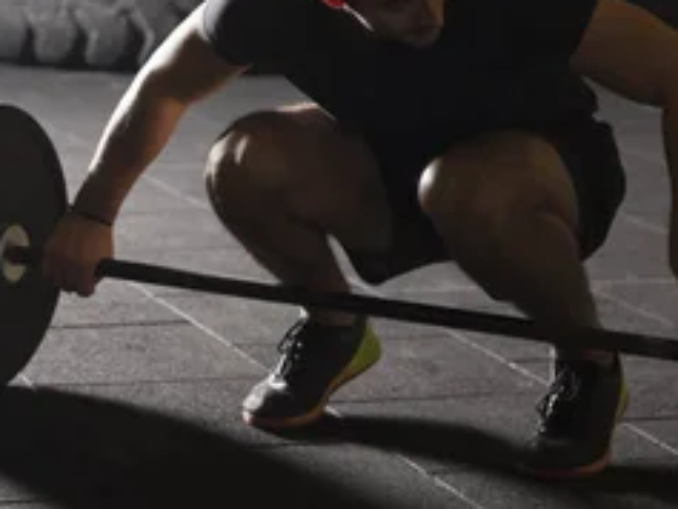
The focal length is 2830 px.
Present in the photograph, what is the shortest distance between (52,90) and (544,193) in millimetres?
3278

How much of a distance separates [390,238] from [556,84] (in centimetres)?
28

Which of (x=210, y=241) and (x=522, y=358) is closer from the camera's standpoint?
(x=522, y=358)

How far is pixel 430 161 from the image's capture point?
3176 mm

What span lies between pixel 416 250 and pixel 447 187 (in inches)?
7.5

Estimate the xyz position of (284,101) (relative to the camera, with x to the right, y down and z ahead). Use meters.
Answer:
(-0.12, -0.33, 6.14)

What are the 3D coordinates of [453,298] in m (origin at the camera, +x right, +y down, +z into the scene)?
(0.17, 0.06, 4.13)

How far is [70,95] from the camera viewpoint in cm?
617

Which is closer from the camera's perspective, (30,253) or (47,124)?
(30,253)

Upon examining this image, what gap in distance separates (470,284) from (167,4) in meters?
2.35

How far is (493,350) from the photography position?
378 cm

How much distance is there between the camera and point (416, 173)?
3199mm

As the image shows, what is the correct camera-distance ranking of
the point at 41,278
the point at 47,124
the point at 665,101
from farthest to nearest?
the point at 47,124 > the point at 41,278 > the point at 665,101

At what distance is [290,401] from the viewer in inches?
132

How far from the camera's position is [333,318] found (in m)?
3.41

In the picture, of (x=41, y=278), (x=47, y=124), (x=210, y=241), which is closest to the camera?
(x=41, y=278)

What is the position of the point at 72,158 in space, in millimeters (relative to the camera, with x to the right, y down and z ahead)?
(-503, -182, 5374)

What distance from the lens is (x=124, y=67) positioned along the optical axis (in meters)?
6.49

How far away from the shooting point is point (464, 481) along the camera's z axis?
313 centimetres

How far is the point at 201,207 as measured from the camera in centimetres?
486

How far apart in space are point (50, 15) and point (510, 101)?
3525mm

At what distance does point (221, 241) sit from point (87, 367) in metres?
0.92
